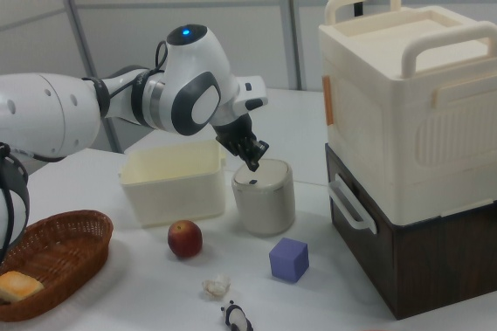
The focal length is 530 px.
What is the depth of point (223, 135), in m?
1.016
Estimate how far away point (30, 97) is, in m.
0.619
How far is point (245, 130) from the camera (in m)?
1.016
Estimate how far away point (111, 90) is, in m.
0.858
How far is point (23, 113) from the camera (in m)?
0.609
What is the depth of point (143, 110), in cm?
87.0
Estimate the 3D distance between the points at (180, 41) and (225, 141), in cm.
23.1
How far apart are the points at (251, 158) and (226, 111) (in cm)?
16.8
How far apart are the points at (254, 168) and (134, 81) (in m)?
0.338
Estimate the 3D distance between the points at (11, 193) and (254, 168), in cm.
62.2
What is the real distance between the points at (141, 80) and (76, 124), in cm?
23.8
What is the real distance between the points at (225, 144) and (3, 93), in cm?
54.2
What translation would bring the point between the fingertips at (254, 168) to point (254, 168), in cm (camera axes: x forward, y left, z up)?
-1.3, -0.1, -0.3
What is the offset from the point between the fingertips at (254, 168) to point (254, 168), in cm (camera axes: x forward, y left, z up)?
-1.6, -0.1, -0.1
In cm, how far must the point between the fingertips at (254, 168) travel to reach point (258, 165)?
1.7
